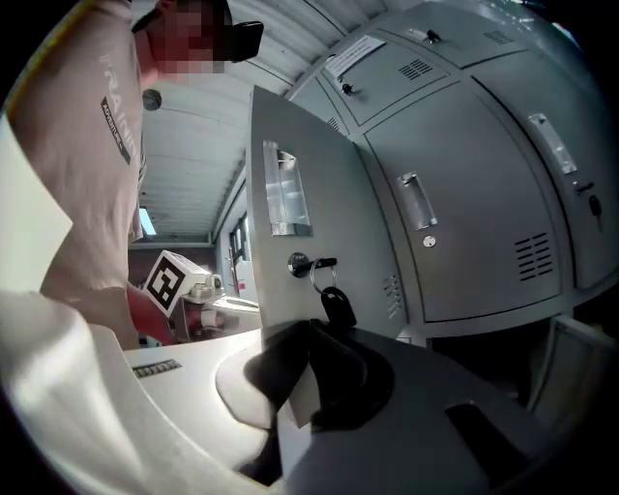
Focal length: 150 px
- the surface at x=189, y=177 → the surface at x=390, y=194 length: 280 cm.
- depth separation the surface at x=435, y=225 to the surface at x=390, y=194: 6 cm.
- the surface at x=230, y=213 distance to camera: 274 cm.
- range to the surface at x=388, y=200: 26 cm.
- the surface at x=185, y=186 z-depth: 192 cm.
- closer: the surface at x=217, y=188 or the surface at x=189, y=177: The surface at x=189, y=177.
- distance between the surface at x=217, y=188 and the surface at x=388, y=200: 290 cm.
